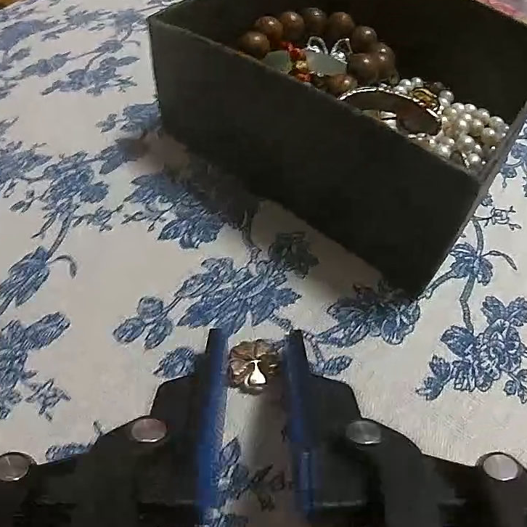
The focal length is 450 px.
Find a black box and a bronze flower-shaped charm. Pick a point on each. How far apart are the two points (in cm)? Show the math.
Black box: at (303, 149), depth ~ 13.6 cm
Bronze flower-shaped charm: at (250, 359), depth ~ 12.8 cm
Offset across the image ~ 6.5 cm
Depth offset = 13.6 - 12.8 = 0.8 cm
Straight-line distance = sqrt(offset across the image**2 + depth offset**2) = sqrt(6.5**2 + 0.8**2) = 6.5 cm
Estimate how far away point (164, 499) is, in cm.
6.5
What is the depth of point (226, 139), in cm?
16.2
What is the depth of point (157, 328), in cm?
13.6
